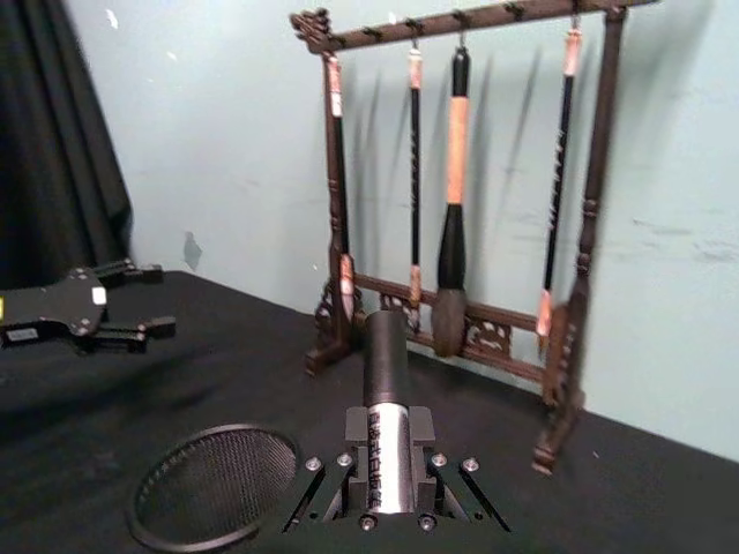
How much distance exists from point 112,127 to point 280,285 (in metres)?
0.548

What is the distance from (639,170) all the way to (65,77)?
1.002 m

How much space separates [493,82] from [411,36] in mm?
84

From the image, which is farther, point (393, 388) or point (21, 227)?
point (21, 227)

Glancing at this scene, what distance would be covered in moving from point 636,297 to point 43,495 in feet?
1.627

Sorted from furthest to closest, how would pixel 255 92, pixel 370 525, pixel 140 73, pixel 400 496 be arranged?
pixel 140 73
pixel 255 92
pixel 400 496
pixel 370 525

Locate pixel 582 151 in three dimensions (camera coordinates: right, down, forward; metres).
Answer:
(0.173, -0.101, 0.363)

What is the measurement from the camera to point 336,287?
1.612 feet

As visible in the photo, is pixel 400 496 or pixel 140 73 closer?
pixel 400 496

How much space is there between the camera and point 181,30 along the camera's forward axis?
673 millimetres

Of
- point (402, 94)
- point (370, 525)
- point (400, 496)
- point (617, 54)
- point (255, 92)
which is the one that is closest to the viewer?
point (370, 525)

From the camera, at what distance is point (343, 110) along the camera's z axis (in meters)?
0.511

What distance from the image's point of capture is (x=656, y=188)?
337 millimetres

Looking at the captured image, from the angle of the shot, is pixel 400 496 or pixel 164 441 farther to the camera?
pixel 164 441

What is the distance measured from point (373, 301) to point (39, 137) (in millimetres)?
774

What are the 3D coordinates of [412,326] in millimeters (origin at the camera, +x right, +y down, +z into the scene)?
(45, 48, 450)

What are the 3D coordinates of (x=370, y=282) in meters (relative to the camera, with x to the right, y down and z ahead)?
(0.003, 0.005, 0.473)

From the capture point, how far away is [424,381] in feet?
1.577

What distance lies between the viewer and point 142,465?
37.6cm

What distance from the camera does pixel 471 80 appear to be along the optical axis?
1.330 feet

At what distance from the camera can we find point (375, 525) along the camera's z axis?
0.347 ft

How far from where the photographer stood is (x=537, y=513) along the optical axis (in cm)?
31.5

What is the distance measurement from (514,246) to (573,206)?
0.064 metres
